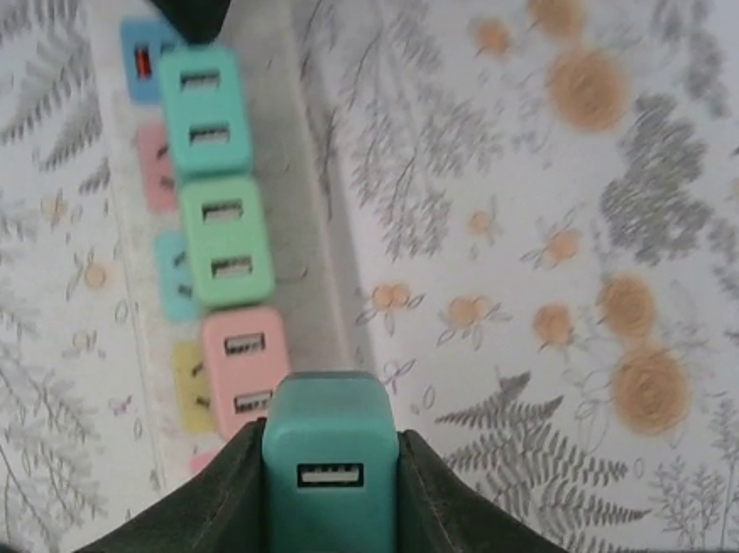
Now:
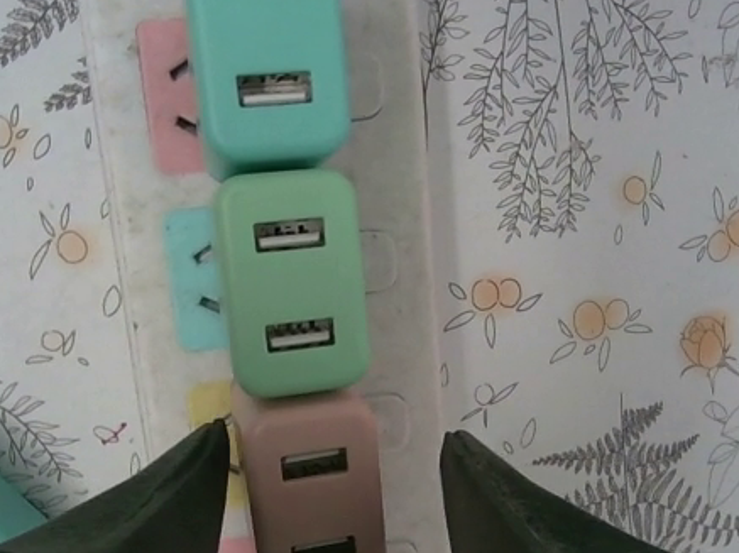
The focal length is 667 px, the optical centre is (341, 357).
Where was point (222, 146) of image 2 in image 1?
[181, 165]
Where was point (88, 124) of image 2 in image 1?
[106, 196]
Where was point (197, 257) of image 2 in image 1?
[176, 263]
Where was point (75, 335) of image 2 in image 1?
[96, 335]
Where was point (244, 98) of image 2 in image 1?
[193, 141]
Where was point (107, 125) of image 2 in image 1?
[118, 185]
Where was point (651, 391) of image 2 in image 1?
[519, 363]
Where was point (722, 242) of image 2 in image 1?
[552, 254]
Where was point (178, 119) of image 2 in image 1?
[162, 178]
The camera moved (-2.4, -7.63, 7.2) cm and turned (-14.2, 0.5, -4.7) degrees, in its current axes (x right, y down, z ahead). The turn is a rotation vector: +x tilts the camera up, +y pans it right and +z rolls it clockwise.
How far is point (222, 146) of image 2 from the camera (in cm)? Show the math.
In image 1: (181, 165)
Lens distortion: small
With the camera's turn undone = (181, 165) rotated by (14.2, -0.5, 4.7) degrees = (181, -48)
Disparity in y = -48 − 146 = -194 px
Pixels from centre = -48 − 357 = -405 px
Depth = (focal length × move down − pixels from centre × move ahead) / disparity = (667 × (-7.63) − (-405) × 7.2) / (-194) = (-5089.21 − (-2916)) / (-194) = -2173.21 / (-194) = 11.2 cm
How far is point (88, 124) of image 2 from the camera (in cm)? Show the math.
In image 1: (106, 196)
Lens distortion: small
With the camera's turn undone = (106, 196) rotated by (14.2, -0.5, 4.7) degrees = (98, -17)
Disparity in y = -17 − 124 = -141 px
Pixels from centre = -17 − 357 = -374 px
Depth = (focal length × move down − pixels from centre × move ahead) / disparity = (667 × (-7.63) − (-374) × 7.2) / (-141) = (-5089.21 − (-2692.8)) / (-141) = -2396.41 / (-141) = 17.0 cm
